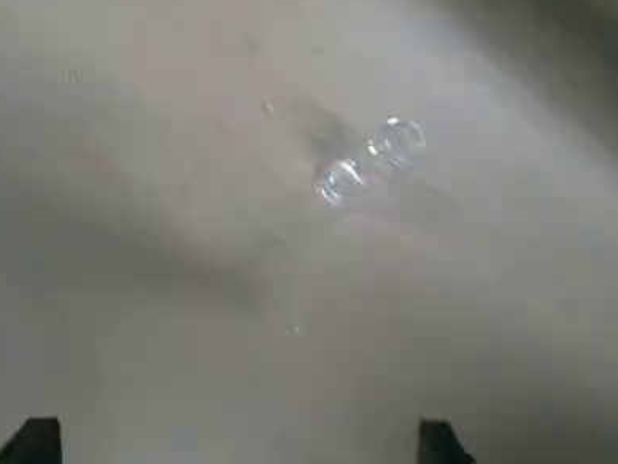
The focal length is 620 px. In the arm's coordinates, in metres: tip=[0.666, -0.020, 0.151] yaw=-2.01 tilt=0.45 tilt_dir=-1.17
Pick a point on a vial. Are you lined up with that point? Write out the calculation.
Vial: at (369, 159)
Where the gripper would land: (167, 397)
Gap right in the image: about 0.110 m
Gap up in the image: about 0.130 m
Image right, in the arm's axes = (cos(yaw), sin(yaw)) = (cos(-2.01), sin(-2.01)) = (-0.425, -0.905)
Image up, in the arm's axes = (-sin(yaw), cos(yaw)) = (0.905, -0.425)
Move = gap right * image right + gap up * image up = 0.110 * (-0.425, -0.905) + 0.130 * (0.905, -0.425) = (0.071, -0.155) m
Target = tip + move = (0.666, -0.020) + (0.071, -0.155) = (0.737, -0.175) m
Distance to move = sqrt(0.071^2 + (-0.155)^2) = 0.170 m
Lined up (within 0.02 m)? 0.170 >= 0.02, so no
